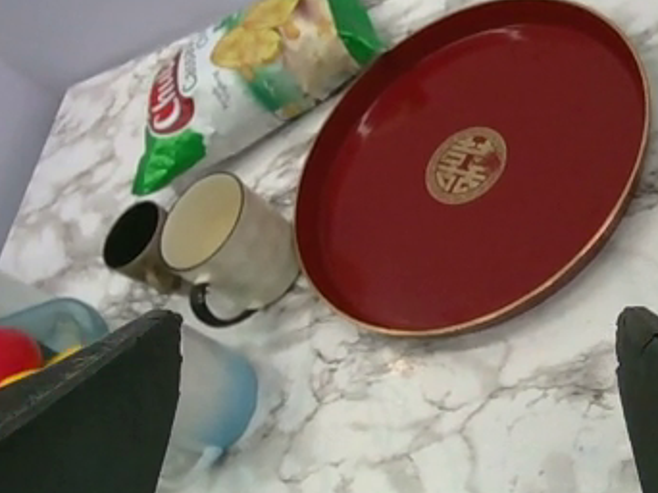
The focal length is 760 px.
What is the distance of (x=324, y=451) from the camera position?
0.544 metres

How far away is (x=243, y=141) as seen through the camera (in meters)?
0.740

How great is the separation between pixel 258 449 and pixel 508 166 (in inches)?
11.18

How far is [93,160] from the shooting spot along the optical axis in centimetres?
95.9

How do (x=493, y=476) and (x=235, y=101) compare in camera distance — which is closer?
(x=493, y=476)

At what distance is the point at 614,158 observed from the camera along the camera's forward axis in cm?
50.3

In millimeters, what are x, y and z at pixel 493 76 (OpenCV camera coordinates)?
(137, -141, 612)

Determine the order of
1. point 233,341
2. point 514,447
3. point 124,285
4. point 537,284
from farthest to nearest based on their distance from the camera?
point 124,285 → point 233,341 → point 537,284 → point 514,447

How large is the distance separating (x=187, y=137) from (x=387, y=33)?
0.216 meters

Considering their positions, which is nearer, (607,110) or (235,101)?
(607,110)

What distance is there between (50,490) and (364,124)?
59.6 cm

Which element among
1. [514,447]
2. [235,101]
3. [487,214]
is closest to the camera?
[514,447]

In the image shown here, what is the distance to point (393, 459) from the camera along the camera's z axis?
1.662ft

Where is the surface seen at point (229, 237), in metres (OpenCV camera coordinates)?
(-0.073, -0.007, 0.583)

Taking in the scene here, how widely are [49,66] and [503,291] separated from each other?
80.7 centimetres

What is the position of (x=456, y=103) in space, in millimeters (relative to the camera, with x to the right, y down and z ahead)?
(108, -120, 623)

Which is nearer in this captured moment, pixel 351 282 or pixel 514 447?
pixel 514 447

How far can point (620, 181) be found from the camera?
0.491 meters

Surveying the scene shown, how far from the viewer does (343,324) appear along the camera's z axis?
589 mm

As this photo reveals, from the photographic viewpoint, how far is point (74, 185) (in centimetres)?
95.5

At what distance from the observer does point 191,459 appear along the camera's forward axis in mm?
622

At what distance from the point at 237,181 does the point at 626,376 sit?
49.9 cm

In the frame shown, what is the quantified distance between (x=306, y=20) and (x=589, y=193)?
1.033 feet
